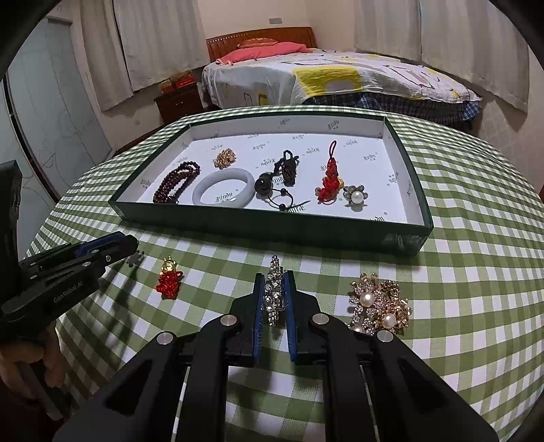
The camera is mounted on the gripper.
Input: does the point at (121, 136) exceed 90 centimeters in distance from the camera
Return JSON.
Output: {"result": true}
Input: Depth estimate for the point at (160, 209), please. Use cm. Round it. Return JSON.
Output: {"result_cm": 17}
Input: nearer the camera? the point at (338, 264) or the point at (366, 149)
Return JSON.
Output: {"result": "point at (338, 264)"}
